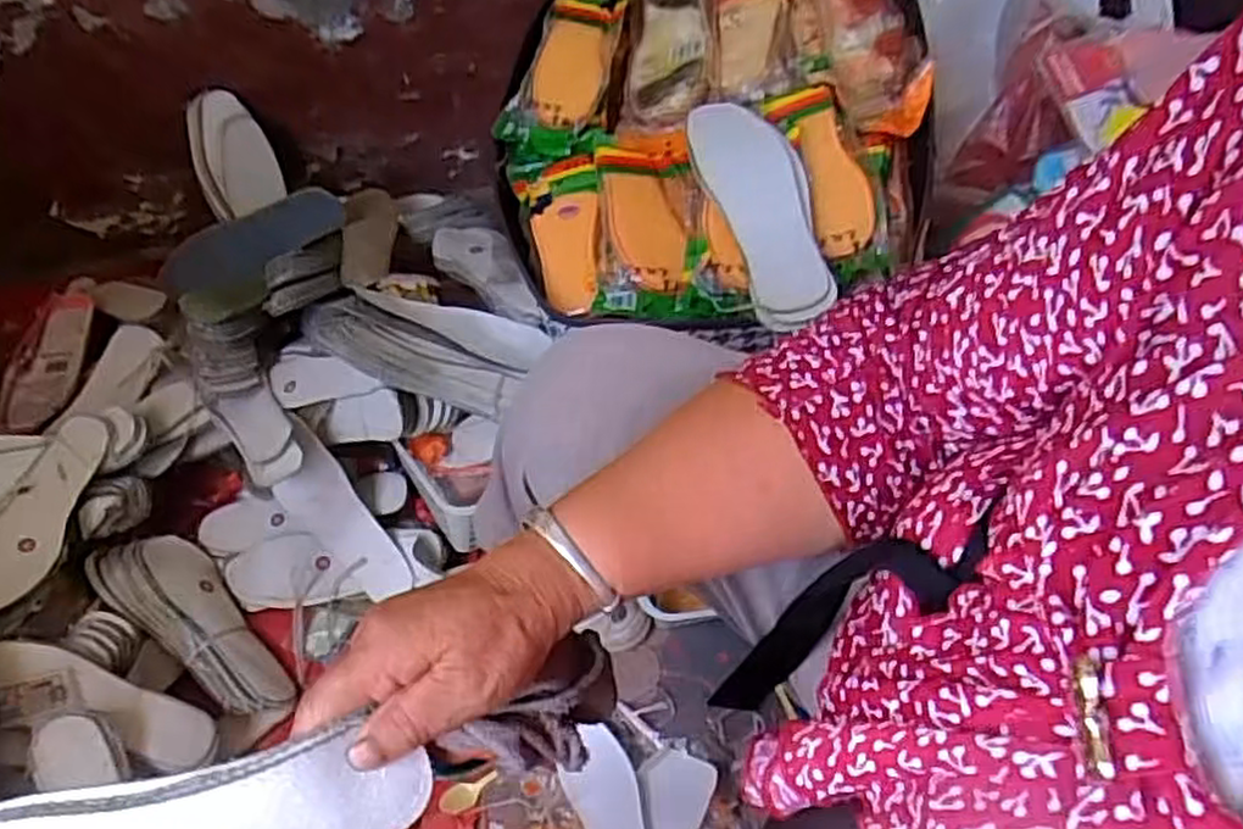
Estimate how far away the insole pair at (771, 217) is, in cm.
66.3
